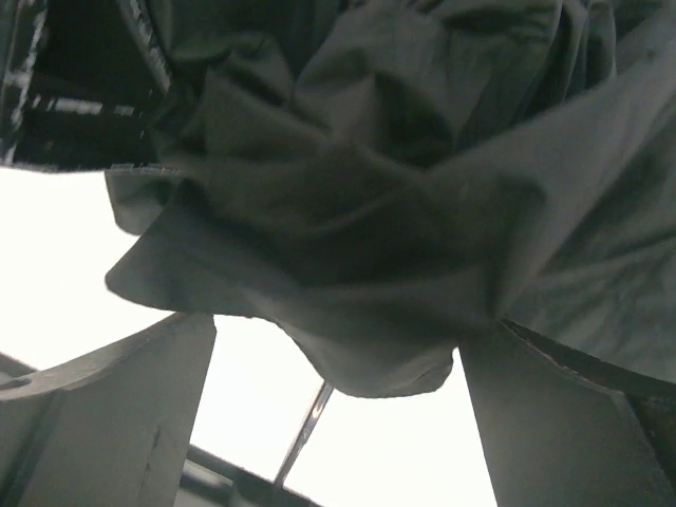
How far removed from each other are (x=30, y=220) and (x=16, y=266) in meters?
0.029

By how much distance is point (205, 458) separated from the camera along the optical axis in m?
0.271

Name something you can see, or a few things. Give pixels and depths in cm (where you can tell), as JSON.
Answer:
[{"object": "umbrella", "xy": [369, 211]}, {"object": "shaft", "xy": [306, 434], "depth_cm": 26.6}]

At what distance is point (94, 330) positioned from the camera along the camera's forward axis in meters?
0.230

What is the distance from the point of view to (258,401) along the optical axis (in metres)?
0.253

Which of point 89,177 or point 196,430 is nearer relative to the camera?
point 89,177

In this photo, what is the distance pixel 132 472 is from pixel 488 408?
93mm

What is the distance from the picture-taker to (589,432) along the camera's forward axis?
0.072 meters

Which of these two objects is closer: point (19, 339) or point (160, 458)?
point (160, 458)

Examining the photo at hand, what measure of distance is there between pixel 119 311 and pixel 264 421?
4.35 inches

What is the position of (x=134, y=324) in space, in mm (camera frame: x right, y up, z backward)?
(-110, -39, -230)

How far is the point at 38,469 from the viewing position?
64 mm

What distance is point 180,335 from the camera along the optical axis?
4.52 inches

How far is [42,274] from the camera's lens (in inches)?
8.53

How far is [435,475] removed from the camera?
290 millimetres

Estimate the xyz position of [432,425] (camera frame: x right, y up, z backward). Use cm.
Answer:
(6.6, -11.3, -27.1)

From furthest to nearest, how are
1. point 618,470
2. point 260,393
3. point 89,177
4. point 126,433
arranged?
point 260,393, point 89,177, point 126,433, point 618,470

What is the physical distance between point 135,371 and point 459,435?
0.805 ft
